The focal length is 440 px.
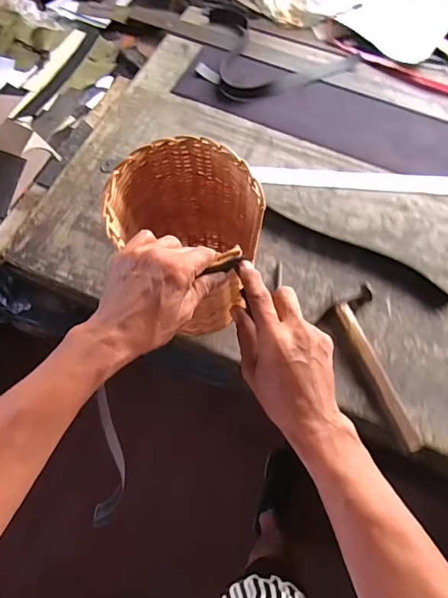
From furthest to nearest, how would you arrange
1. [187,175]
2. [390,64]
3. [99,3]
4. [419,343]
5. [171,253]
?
[99,3], [390,64], [419,343], [187,175], [171,253]

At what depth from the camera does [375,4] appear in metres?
1.027

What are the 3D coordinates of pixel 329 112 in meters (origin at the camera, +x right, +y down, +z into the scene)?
(0.214, -0.377, 0.900)

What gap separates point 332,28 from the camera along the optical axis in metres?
0.999

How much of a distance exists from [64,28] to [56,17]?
36mm

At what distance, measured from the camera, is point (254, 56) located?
94.1 cm

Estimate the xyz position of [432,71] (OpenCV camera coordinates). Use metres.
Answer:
(0.438, -0.478, 0.945)

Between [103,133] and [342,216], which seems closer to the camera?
[342,216]

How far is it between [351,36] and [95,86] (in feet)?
1.891

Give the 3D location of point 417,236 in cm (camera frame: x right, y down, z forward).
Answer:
(33.4, -10.7, 77.1)

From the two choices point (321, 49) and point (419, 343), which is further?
point (321, 49)

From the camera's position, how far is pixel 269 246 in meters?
0.753

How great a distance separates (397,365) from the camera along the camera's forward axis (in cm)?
66.2

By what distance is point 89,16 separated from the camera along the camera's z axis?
103.5 centimetres

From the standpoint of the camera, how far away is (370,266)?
0.744 m

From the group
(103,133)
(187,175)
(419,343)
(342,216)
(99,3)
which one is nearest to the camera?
(187,175)

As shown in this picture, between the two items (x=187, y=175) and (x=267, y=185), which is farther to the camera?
(x=267, y=185)

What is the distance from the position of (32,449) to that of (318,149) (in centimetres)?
74.0

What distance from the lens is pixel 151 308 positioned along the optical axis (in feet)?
1.116

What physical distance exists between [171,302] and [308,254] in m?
0.451

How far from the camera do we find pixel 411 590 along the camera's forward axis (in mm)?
309

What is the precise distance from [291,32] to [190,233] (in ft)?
2.182

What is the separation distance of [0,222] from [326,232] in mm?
592
